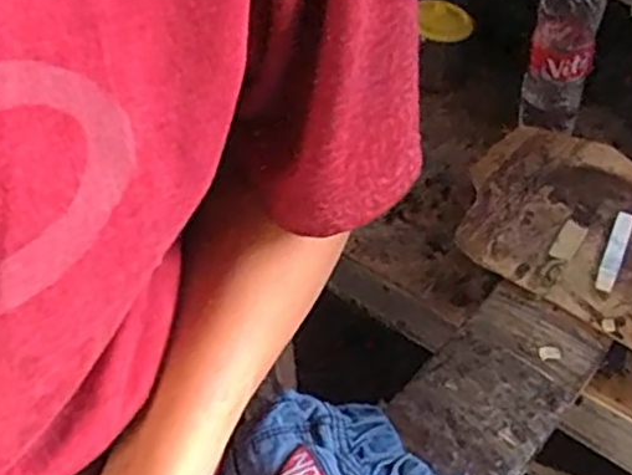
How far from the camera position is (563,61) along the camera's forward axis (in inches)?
26.75

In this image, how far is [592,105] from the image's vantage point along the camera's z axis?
2.487 ft

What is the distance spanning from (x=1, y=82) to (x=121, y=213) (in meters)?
0.068

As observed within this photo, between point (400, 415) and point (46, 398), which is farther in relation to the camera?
point (400, 415)

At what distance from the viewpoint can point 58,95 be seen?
0.744 feet

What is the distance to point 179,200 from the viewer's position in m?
0.286

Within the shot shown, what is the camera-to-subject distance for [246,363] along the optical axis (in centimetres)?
35.9

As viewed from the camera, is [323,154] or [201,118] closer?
[201,118]

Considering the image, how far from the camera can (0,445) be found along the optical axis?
0.978 feet

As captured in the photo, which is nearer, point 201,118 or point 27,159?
point 27,159

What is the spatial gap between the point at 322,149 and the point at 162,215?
0.071 m

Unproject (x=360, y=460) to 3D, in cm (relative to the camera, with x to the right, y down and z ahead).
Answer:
(2.8, 13.3, 46.1)

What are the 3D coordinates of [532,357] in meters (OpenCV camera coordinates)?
(0.152, 0.085, 0.522)

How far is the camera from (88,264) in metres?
0.270

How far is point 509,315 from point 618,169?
0.192 metres

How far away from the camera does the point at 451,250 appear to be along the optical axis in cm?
66.8

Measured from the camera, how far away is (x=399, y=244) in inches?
27.07

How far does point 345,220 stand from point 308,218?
20mm

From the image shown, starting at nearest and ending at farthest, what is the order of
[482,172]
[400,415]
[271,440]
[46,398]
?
[46,398] → [271,440] → [400,415] → [482,172]

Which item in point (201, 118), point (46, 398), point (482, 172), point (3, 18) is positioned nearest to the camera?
point (3, 18)

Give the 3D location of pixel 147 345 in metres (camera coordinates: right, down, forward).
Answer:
(-0.074, 0.048, 0.358)

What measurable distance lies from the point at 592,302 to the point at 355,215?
271 mm

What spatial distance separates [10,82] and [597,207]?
50.4 centimetres
